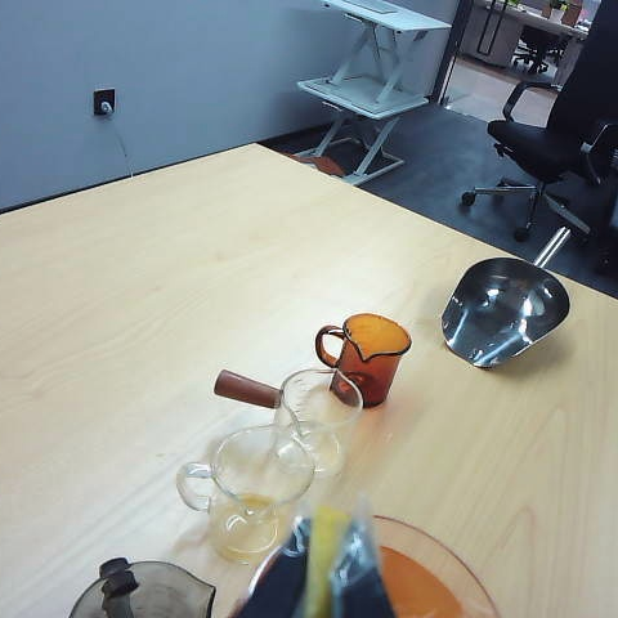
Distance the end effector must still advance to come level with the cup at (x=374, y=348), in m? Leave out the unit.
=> 0.335
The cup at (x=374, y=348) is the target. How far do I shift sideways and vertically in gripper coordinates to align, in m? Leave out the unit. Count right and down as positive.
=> [-0.001, 0.177]
